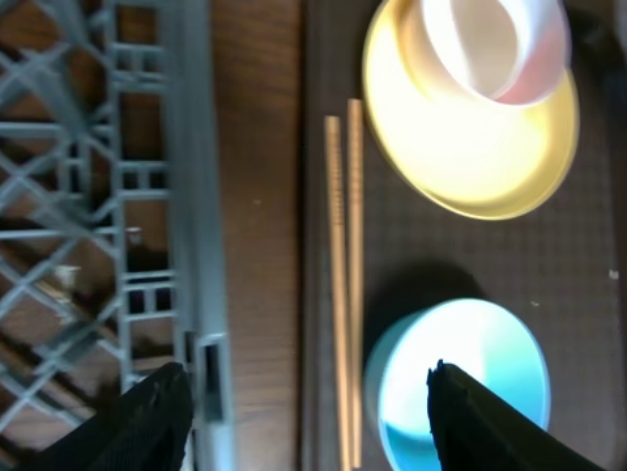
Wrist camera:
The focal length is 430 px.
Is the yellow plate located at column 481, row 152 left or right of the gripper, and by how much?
right 5.2in

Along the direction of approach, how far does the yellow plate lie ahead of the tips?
about 9.7in

